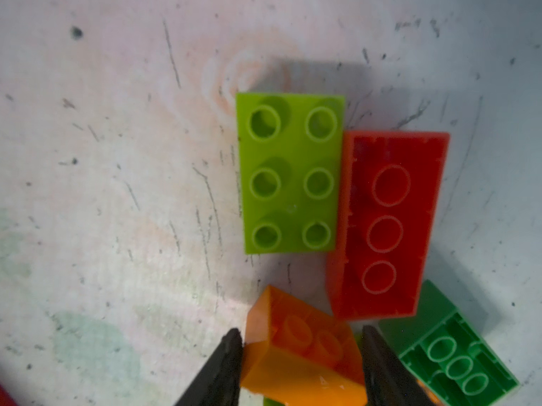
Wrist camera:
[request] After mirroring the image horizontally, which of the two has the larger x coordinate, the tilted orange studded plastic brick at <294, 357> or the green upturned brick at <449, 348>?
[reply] the tilted orange studded plastic brick
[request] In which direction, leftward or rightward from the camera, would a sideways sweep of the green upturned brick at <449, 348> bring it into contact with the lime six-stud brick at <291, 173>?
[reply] leftward
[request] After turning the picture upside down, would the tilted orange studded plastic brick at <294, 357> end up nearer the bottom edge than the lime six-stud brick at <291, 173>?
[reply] no
